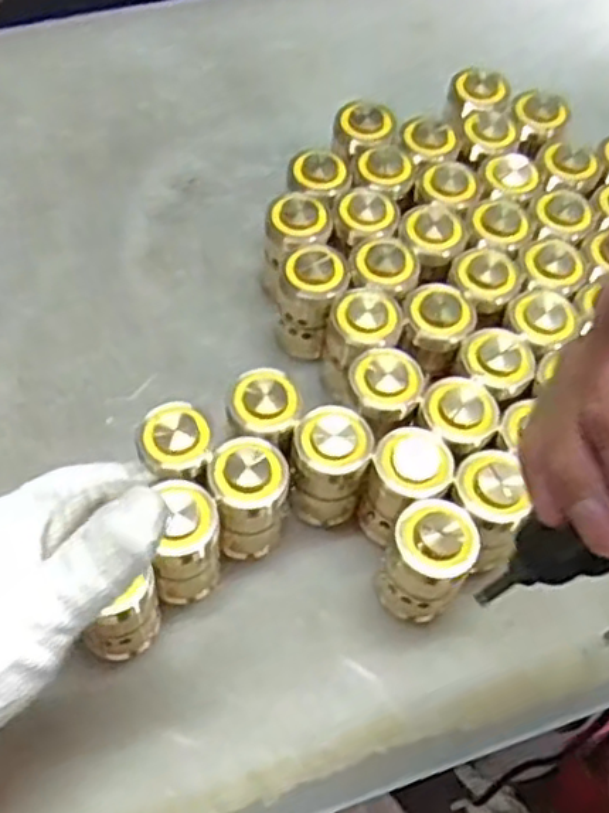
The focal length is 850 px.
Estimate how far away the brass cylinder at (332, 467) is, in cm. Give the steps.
Edge pixels: (338, 405), (327, 528)
Actual span ≈ 6.3 cm
Apparent span = √((338 − 327)² + (528 − 405)²) = 123 px
Depth = focal length × actual span / apparent span = 850 × 6.3 / 123 = 43.5 cm
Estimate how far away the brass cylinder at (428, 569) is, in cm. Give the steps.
Edge pixels: (451, 501), (407, 622)
Actual span ≈ 6.1 cm
Apparent span = √((451 − 407)² + (622 − 501)²) = 129 px
Depth = focal length × actual span / apparent span = 850 × 6.1 / 129 = 40.2 cm
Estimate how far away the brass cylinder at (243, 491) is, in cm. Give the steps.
Edge pixels: (247, 436), (247, 560)
Actual span ≈ 6.2 cm
Apparent span = 560 − 436 = 124 px
Depth = focal length × actual span / apparent span = 850 × 6.2 / 124 = 42.5 cm
